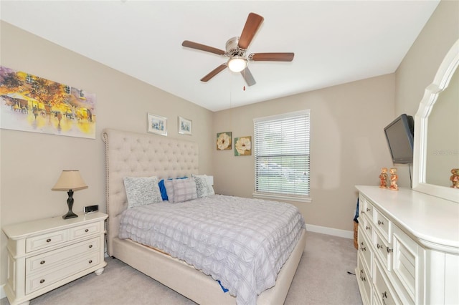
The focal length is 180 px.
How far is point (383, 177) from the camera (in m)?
2.219
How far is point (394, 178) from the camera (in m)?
1.992
